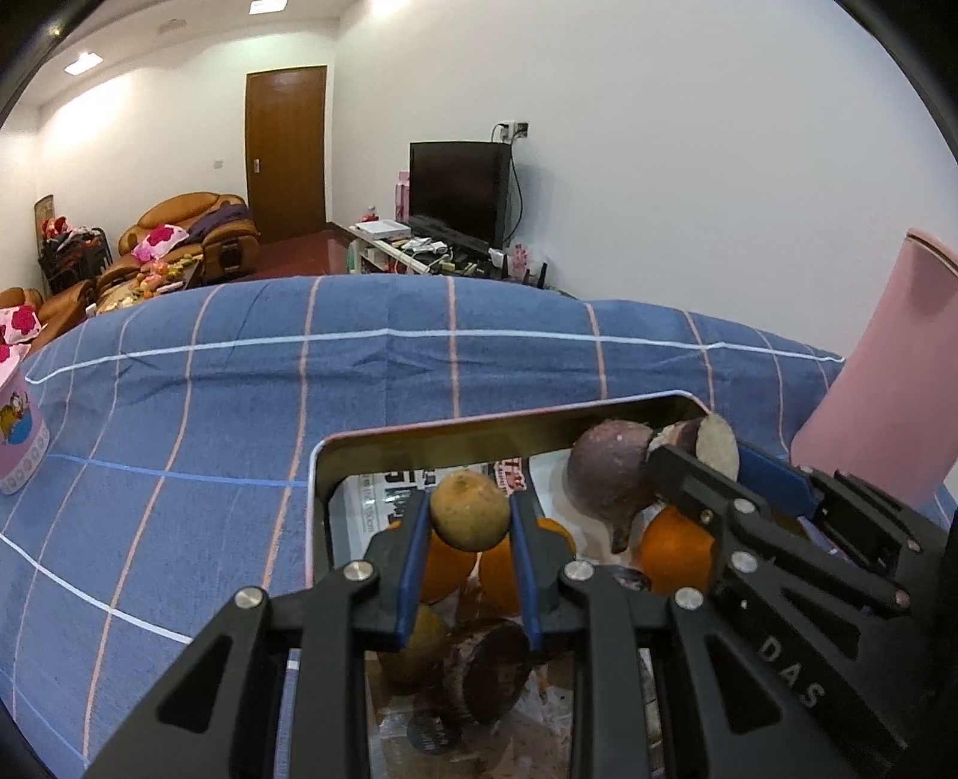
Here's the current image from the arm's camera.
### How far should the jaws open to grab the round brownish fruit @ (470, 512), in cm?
2.5 centimeters.

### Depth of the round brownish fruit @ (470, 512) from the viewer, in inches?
4.1 inches.

